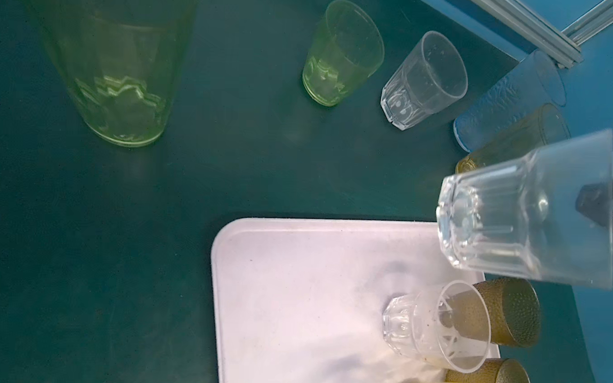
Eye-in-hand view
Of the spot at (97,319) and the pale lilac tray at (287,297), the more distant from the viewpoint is the pale lilac tray at (287,297).
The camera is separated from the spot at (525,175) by 6.2 in.
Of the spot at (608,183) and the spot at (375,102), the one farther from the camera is the spot at (375,102).
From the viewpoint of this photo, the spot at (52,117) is 10.5 in away.
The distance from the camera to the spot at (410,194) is 16.1 in.
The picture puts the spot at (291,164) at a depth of 13.5 in.
